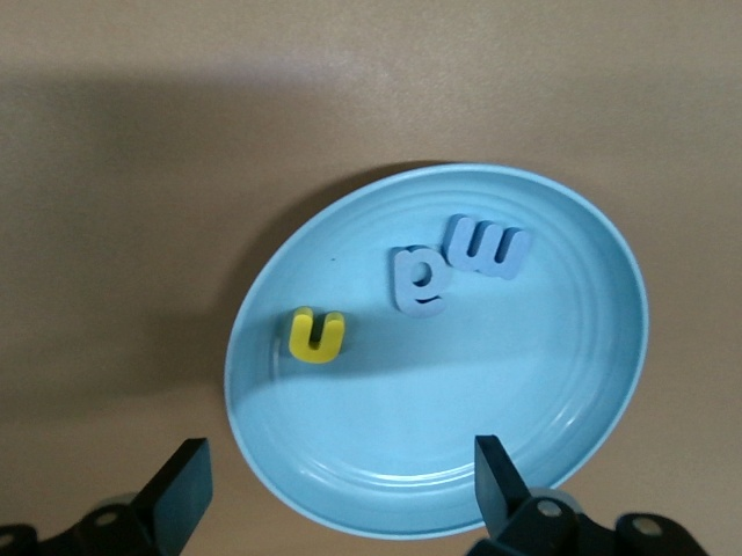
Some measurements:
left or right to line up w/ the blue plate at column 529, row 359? right
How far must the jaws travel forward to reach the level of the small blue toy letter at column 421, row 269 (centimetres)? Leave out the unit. 4.5
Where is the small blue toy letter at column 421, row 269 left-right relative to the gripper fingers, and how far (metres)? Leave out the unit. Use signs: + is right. 0.033
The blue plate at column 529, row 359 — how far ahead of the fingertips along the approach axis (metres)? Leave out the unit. 0.067
